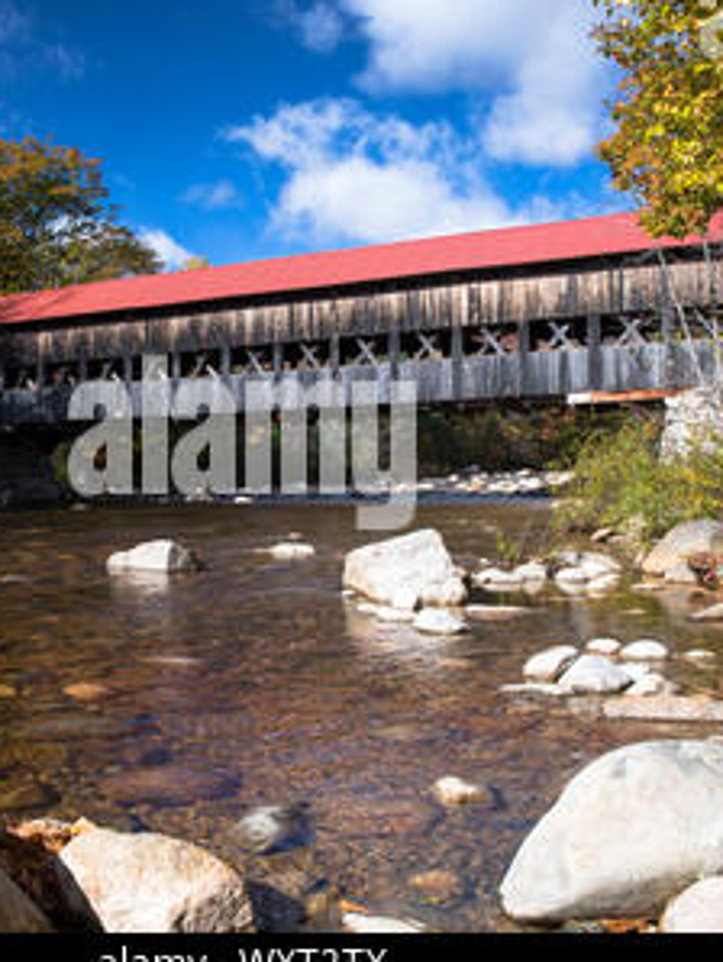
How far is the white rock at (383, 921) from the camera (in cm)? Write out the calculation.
Opposite edges: (341, 921), (425, 930)
Actual size ≈ 20.1 cm
Apparent size = √((425 - 341)² + (930 - 921)²) = 84 px
Focal length ≈ 840 px
Distance from the camera = focal length · actual size / apparent size = 840 · 20.1 / 84 = 201.0 cm
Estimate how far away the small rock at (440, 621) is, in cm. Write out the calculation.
Opposite edges: (411, 620), (468, 623)
Actual size ≈ 36.1 cm
Apparent size = √((468 - 411)² + (623 - 620)²) = 57 px
Distance from the camera = focal length · actual size / apparent size = 840 · 36.1 / 57 = 532.0 cm
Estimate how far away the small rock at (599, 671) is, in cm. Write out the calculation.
Opposite edges: (556, 680), (633, 680)
Actual size ≈ 35.9 cm
Apparent size = 633 - 556 = 77 px
Distance from the camera = focal length · actual size / apparent size = 840 · 35.9 / 77 = 391.6 cm
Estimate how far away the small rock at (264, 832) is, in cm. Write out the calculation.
Opposite edges: (231, 832), (308, 827)
Actual size ≈ 24.0 cm
Apparent size = √((308 - 231)² + (832 - 827)²) = 77 px
Distance from the camera = focal length · actual size / apparent size = 840 · 24.0 / 77 = 261.8 cm
